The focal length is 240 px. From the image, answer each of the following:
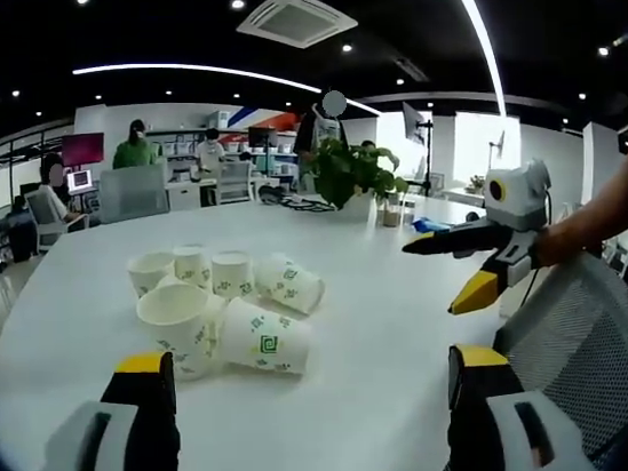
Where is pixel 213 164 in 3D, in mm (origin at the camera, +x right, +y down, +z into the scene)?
(-1736, -1243, 3806)

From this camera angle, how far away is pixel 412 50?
110.47 inches

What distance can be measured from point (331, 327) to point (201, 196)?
3.070 meters

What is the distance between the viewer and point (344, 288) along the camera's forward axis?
1.320 feet

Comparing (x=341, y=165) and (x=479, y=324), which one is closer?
(x=479, y=324)

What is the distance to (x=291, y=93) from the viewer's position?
5.469m

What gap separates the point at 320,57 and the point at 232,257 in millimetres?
4490

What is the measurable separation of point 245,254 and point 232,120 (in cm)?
603.1

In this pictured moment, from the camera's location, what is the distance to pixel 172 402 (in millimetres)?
62

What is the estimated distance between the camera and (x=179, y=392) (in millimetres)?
173

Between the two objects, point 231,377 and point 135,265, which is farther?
point 135,265

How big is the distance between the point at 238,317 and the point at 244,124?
630.4 cm

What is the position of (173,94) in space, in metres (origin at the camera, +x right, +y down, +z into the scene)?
(-2.941, -2.993, 3.814)

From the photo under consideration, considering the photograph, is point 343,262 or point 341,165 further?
point 341,165

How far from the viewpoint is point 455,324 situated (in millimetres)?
292

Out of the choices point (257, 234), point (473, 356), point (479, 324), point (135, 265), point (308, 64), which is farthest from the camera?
point (308, 64)

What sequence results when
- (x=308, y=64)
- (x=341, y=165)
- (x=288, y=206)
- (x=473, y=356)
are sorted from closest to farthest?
1. (x=473, y=356)
2. (x=341, y=165)
3. (x=288, y=206)
4. (x=308, y=64)

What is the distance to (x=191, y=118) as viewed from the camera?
4415 millimetres

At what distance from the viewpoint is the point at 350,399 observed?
189mm

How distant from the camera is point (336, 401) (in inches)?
7.38

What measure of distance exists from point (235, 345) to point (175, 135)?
5.365m

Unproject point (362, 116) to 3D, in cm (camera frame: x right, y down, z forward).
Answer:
(136.8, -338.5, 617.5)

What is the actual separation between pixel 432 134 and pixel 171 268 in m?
6.347
